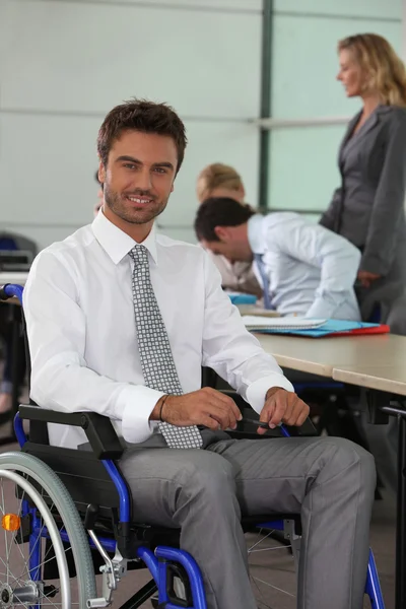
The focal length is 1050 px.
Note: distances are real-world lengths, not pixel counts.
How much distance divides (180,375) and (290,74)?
534 cm

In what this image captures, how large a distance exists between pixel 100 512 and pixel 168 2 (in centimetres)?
595

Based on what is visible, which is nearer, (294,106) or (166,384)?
(166,384)

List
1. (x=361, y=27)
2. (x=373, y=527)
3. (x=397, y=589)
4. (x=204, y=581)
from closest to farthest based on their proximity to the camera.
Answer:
(x=204, y=581)
(x=397, y=589)
(x=373, y=527)
(x=361, y=27)

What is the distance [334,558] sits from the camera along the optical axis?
5.81 ft

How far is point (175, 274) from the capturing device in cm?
215

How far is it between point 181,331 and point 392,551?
1.41m

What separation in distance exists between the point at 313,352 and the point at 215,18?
205 inches

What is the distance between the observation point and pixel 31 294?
1.95 m

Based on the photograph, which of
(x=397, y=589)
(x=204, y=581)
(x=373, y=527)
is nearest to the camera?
(x=204, y=581)

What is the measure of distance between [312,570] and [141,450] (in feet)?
1.18

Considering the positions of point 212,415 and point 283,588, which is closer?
point 212,415

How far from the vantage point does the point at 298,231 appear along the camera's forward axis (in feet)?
12.6

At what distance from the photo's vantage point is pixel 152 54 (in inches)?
286

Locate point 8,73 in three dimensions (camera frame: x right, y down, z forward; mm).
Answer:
(-1306, -1551, 7062)

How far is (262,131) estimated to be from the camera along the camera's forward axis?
24.5 feet

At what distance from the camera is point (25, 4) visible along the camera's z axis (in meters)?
7.07

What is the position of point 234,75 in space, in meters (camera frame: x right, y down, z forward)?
(0.23, -1.62, 7.42)

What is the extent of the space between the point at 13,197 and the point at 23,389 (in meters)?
1.63

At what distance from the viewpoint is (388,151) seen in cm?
445

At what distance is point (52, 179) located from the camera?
7164 mm

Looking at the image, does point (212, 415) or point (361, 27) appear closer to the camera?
point (212, 415)

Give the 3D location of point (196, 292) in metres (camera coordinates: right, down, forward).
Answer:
(-0.01, -0.02, 2.16)
